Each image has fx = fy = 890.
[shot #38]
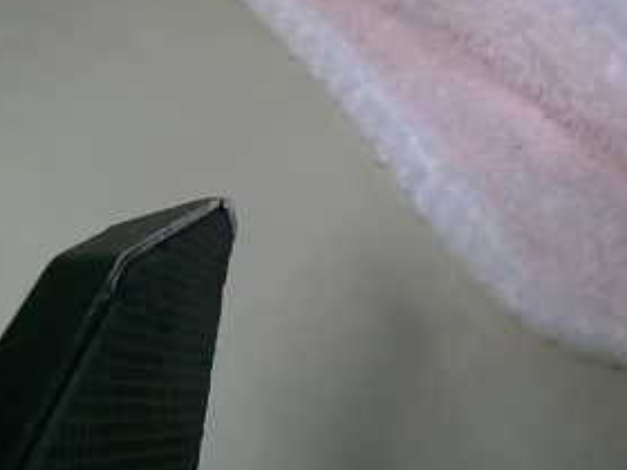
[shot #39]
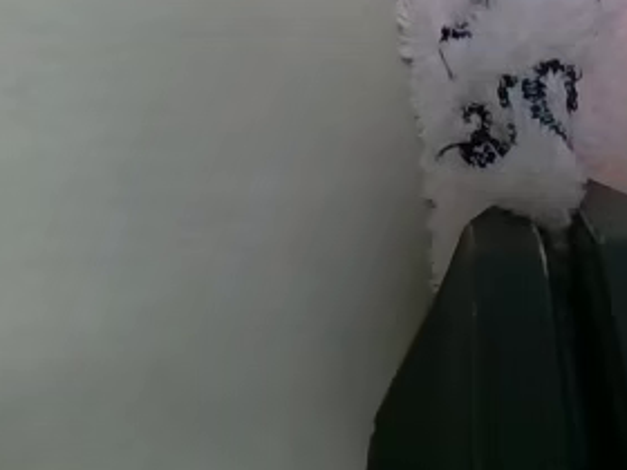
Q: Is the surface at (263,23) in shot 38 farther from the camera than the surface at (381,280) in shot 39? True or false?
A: true
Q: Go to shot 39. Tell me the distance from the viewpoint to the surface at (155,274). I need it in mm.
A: 97 mm
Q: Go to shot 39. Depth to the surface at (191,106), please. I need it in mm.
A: 100 mm
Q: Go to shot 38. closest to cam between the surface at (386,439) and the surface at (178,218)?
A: the surface at (178,218)
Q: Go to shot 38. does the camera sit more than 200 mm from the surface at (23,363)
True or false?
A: false
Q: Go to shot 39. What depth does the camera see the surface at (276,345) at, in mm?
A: 98 mm
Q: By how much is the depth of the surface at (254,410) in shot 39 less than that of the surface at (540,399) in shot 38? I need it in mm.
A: 41 mm
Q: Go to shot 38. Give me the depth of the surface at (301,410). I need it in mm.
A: 137 mm
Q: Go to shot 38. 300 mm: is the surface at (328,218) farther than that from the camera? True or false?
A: false
